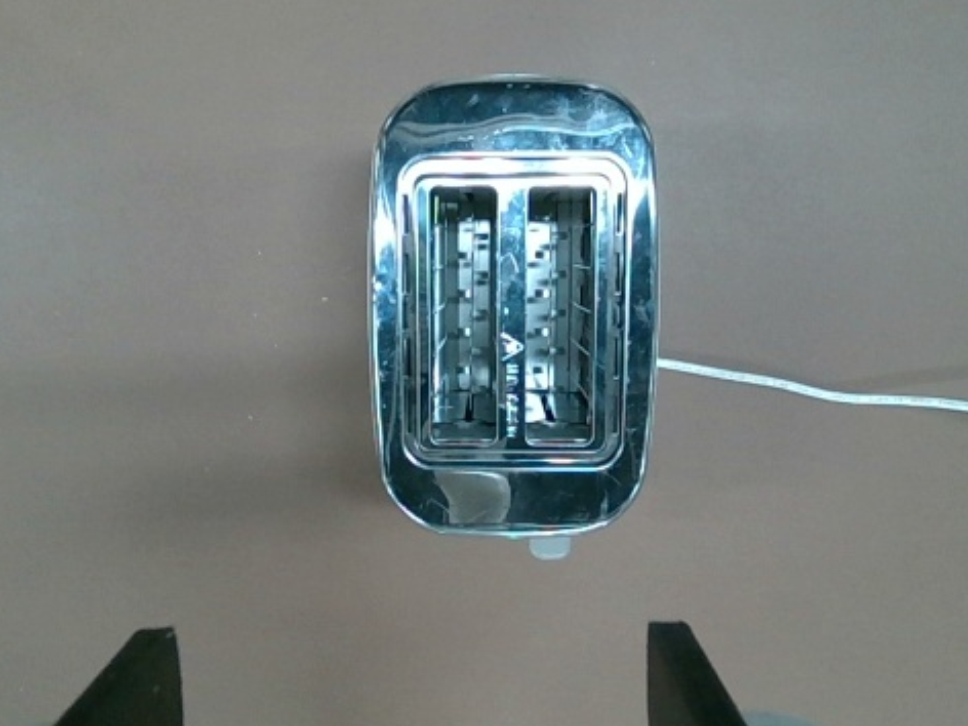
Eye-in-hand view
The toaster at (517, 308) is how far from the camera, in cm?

42.6 cm

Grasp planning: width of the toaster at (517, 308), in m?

0.154 m

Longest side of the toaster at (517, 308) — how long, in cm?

24.3 cm

